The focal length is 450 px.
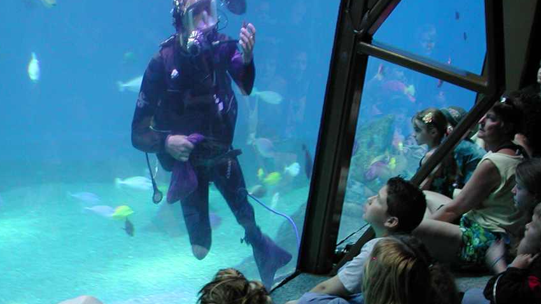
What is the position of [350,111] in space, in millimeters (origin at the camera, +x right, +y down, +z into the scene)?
(516, -258, 2925)

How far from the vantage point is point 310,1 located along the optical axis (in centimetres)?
693

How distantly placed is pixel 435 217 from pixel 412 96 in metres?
5.98

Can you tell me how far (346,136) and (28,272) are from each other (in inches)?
190

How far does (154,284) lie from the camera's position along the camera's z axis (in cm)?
413

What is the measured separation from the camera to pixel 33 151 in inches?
717

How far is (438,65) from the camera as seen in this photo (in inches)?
110

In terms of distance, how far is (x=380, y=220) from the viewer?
2.19 metres

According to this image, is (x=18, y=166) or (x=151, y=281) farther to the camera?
(x=18, y=166)

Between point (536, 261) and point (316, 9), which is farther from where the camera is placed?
point (316, 9)

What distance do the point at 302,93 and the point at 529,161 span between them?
402cm

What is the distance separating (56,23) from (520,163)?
32.0 m

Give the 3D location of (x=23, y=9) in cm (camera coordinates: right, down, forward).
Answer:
(-1450, -838, 2754)

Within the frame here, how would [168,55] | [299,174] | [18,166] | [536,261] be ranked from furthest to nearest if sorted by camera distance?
[18,166]
[299,174]
[168,55]
[536,261]

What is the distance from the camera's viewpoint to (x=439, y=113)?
11.7 feet

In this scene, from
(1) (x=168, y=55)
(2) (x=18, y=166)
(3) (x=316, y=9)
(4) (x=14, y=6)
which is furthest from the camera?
(4) (x=14, y=6)

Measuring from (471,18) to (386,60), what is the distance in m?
5.07

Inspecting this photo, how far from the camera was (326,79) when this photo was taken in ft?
9.90

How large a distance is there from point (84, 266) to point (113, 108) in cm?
2838

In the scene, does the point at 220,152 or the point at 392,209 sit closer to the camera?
the point at 392,209

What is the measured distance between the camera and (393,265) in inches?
53.2

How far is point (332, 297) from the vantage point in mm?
2113

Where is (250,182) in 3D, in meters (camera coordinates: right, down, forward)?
(-0.20, 0.31, 4.64)
